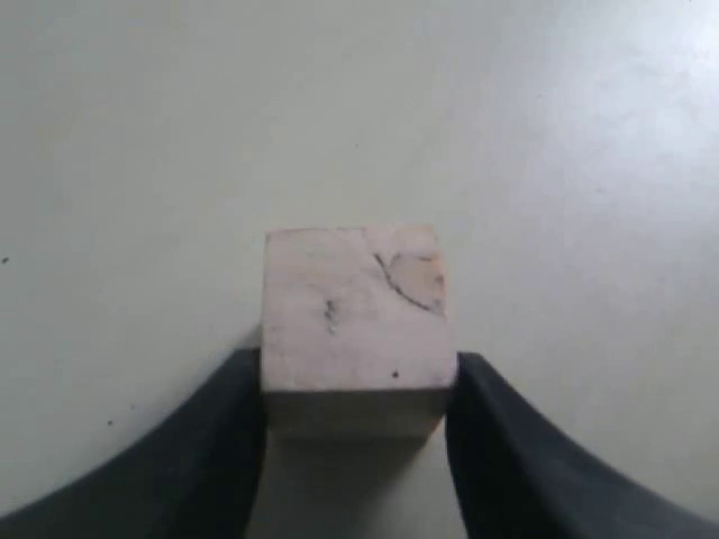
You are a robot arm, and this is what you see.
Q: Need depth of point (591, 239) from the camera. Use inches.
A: About 7.0 inches.
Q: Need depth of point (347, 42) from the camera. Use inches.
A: About 8.9 inches.
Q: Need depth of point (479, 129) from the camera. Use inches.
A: About 7.9 inches.
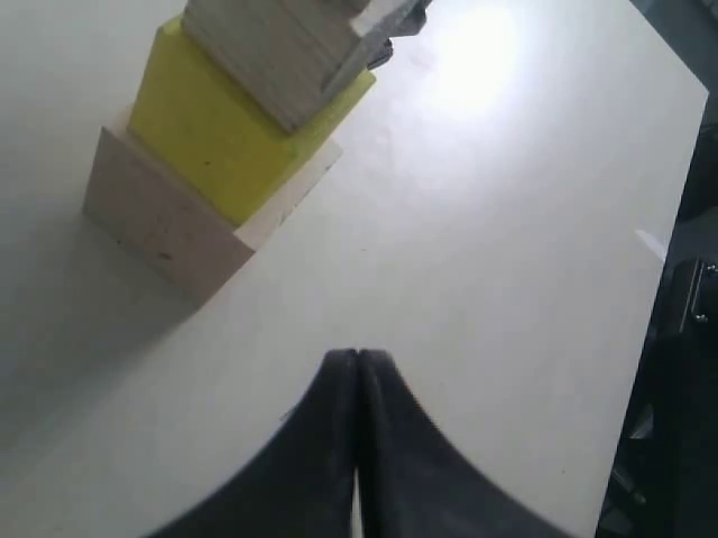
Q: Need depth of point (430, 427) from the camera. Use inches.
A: About 3.4 inches.
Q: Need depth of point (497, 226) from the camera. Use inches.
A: About 17.5 inches.
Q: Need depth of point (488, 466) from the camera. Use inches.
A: About 13.7 inches.
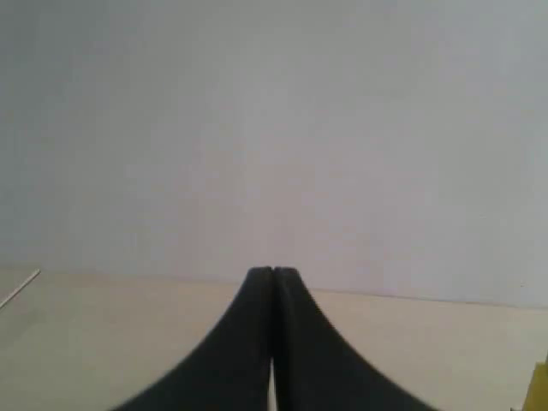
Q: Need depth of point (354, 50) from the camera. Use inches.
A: About 24.2 inches.
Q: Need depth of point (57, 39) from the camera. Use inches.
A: About 23.3 inches.
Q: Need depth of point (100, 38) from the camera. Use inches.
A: About 23.3 inches.
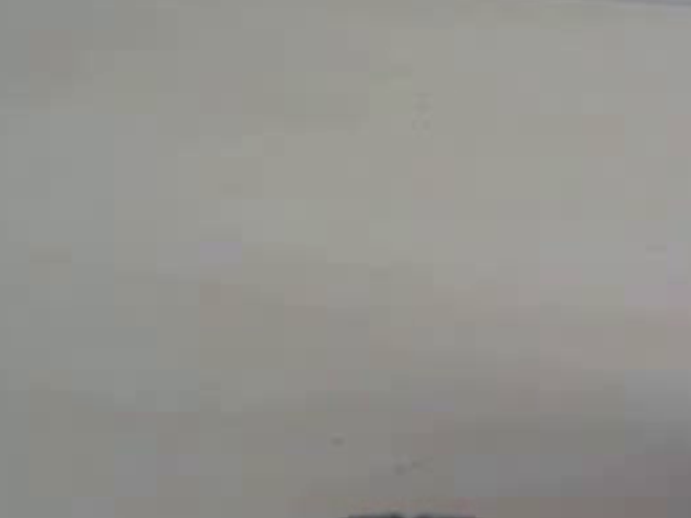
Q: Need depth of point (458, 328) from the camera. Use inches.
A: About 17.5 inches.
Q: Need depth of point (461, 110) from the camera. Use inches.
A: About 22.4 inches.
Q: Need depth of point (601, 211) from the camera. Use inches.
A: About 20.0 inches.
